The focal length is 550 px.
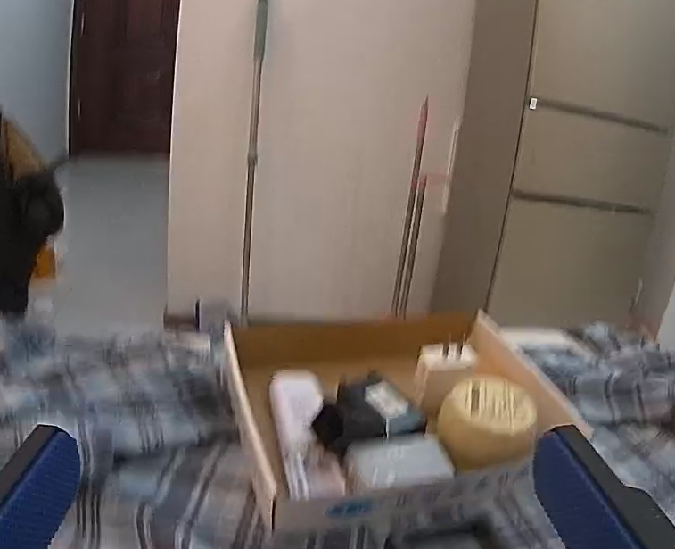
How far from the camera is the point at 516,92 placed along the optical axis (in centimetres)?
133.9

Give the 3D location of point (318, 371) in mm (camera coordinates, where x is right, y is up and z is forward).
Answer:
(-15, -82, 456)

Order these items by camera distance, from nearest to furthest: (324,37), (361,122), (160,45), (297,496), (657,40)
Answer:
(297,496) → (657,40) → (324,37) → (361,122) → (160,45)

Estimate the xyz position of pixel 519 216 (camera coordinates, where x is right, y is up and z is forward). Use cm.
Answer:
(48.4, 15.3, 139.8)

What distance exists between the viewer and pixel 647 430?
43.1 centimetres

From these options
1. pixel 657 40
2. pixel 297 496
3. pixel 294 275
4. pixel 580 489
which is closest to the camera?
pixel 580 489

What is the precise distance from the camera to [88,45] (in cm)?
372.2

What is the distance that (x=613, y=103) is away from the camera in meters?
1.295

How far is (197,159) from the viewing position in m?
1.687

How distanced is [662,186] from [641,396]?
4.094ft

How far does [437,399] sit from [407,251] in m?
1.257

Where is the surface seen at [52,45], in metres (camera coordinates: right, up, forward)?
(-2.043, 1.662, 3.324)

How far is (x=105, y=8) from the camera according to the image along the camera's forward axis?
363.0 centimetres

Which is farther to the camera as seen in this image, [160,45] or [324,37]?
[160,45]

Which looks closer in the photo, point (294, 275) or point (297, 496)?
point (297, 496)

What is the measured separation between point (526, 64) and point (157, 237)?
202.9 cm

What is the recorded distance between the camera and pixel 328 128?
171.3 cm

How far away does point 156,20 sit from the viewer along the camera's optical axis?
12.218 feet

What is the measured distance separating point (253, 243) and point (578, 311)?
42.07 inches

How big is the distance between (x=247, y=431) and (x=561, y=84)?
1.269m

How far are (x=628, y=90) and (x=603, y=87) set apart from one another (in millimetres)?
86

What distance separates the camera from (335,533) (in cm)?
30.6

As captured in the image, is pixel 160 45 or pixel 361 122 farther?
pixel 160 45
